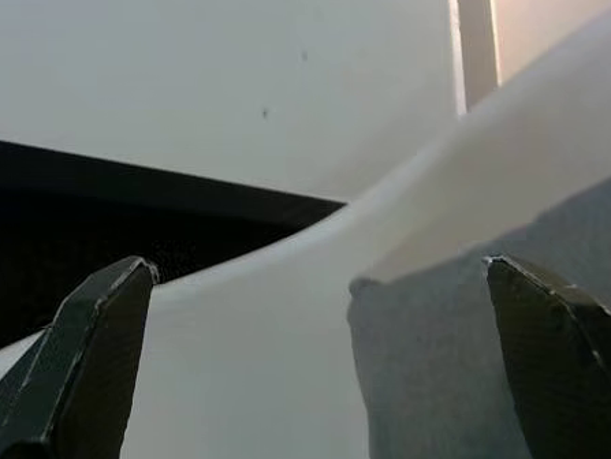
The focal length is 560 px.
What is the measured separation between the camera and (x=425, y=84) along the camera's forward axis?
0.82 metres

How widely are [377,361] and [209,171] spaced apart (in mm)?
287

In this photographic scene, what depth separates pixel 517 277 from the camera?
101 mm

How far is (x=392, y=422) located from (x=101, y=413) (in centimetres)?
29.6

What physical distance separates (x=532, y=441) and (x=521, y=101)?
336 mm

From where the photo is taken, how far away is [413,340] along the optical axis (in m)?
0.35

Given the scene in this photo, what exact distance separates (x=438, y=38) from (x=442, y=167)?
1.625 feet

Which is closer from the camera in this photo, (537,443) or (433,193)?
(537,443)

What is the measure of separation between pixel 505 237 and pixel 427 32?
566mm

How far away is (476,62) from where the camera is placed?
889mm

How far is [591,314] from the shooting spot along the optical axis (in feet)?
0.27

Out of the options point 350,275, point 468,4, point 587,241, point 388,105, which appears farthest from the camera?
point 468,4

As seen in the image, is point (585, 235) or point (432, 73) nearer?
point (585, 235)

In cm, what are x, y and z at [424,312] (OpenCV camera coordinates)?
(7.2, 5.1, 34.6)

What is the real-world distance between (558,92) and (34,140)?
1.322 ft

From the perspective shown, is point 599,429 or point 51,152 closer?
point 599,429

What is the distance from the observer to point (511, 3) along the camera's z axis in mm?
849

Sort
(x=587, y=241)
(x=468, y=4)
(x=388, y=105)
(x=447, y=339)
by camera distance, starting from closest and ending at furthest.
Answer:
1. (x=587, y=241)
2. (x=447, y=339)
3. (x=388, y=105)
4. (x=468, y=4)

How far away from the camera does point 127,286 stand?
90 mm

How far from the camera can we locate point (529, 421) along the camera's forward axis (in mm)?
94

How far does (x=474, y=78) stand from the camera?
889 mm

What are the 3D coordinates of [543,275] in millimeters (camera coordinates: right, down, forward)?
(41, 8, 97)

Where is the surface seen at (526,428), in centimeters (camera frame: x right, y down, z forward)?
(3.7, 3.3, 9.5)
